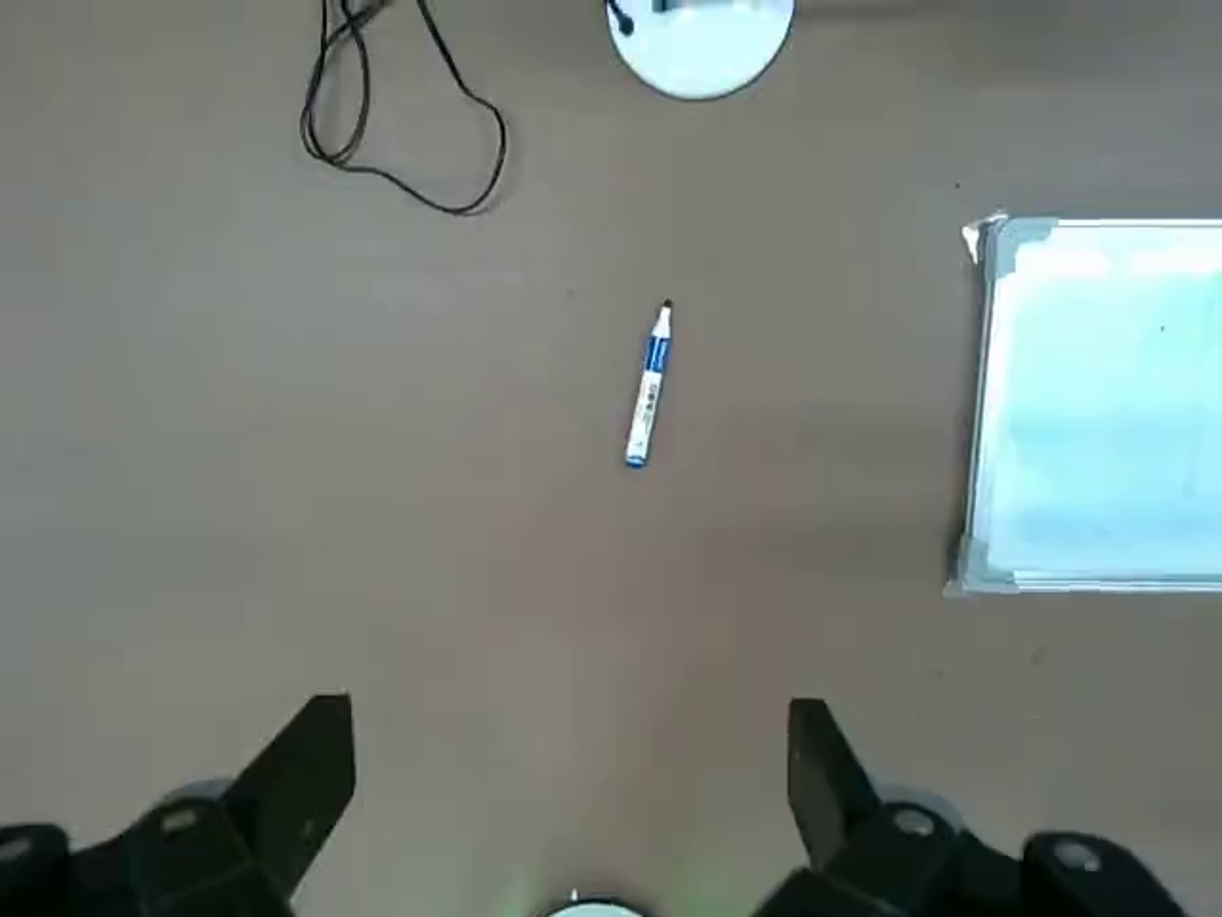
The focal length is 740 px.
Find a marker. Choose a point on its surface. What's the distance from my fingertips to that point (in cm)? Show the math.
Where the fingertips would meet: at (575, 709), depth ≈ 15.6 cm
Marker: at (659, 339), depth ≈ 58.9 cm
Ahead = object depth - fingertip depth = 58.9 - 15.6 = 43.3 cm
Right of the fingertips ≈ 4.4 cm
Down from the fingertips ≈ -15.4 cm
Total distance = sqrt(ahead^2 + right^2 + down^2) = sqrt(43.3^2 + 4.4^2 + (-15.4)^2) = 46.2 cm
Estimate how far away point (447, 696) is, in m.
0.661
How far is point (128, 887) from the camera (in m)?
0.087
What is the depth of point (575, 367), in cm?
60.6
